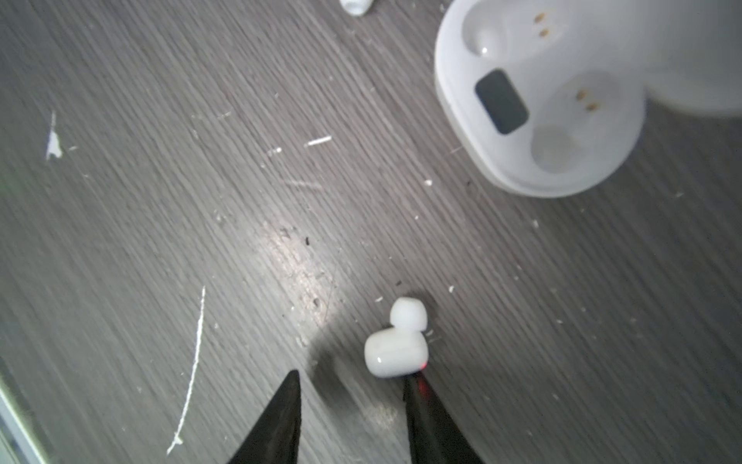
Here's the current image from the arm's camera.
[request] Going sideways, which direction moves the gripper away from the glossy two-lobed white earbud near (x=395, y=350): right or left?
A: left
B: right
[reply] A: left
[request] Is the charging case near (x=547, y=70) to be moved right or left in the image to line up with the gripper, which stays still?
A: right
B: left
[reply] B: left
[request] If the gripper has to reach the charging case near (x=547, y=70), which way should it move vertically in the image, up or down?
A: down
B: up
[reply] B: up
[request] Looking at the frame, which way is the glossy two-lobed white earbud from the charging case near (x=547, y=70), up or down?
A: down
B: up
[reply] A: down
